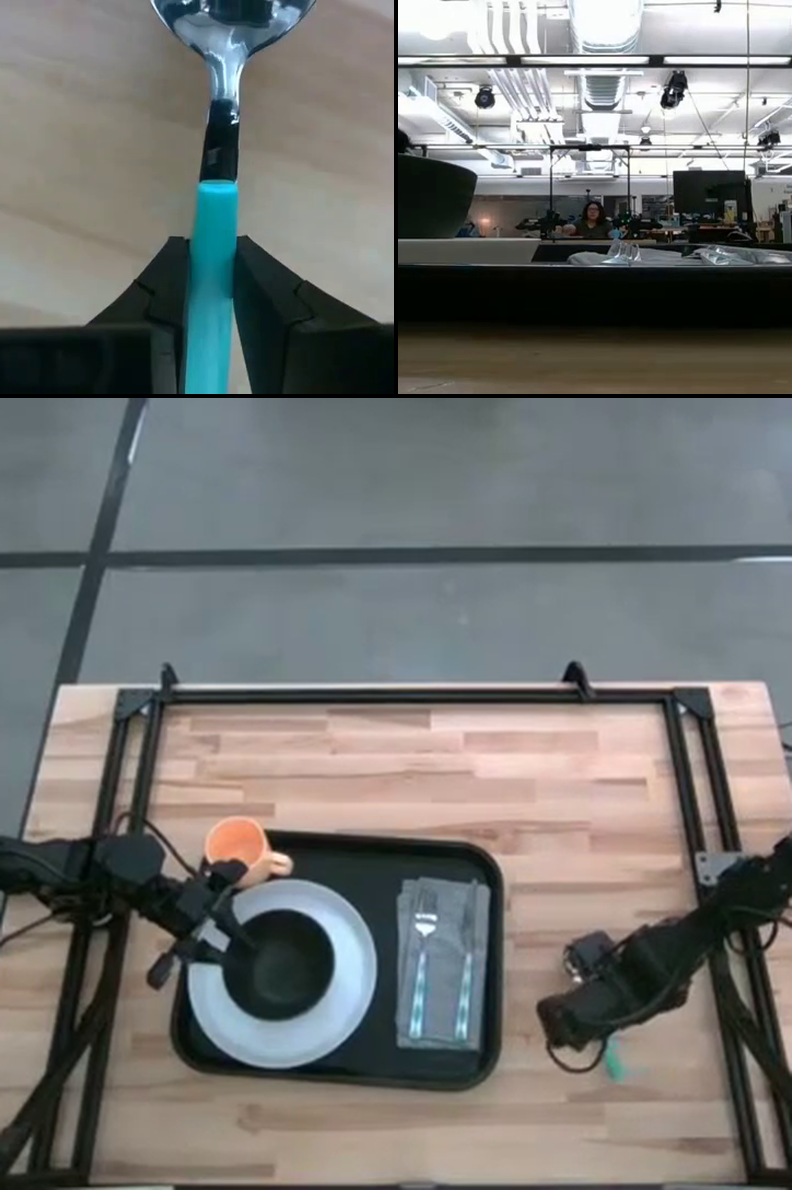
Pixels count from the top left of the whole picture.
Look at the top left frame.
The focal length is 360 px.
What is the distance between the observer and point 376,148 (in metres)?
0.110

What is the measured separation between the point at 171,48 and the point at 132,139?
0.029m

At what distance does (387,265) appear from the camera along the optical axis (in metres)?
0.130

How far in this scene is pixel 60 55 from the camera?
0.316 ft

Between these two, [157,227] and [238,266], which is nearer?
[238,266]

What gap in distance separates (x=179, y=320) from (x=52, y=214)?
0.077m

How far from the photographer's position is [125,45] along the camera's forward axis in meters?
0.095

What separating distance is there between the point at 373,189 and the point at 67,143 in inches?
3.85

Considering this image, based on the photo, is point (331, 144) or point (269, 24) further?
point (331, 144)

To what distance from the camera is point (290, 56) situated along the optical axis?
0.097 meters

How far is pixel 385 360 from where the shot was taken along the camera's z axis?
3.9 centimetres

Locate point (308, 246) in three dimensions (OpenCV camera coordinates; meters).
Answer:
(0.039, 0.017, 0.126)

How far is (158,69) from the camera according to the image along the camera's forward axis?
0.323 feet

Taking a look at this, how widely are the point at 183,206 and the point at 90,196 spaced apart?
0.101 ft

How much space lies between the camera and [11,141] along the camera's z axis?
0.353 feet

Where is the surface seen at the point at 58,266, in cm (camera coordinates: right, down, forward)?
(-5.1, 2.6, 13.0)

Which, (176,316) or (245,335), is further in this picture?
(245,335)

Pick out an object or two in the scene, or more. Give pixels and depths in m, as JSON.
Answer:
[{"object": "teal-handled spoon", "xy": [214, 223], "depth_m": 0.092}]
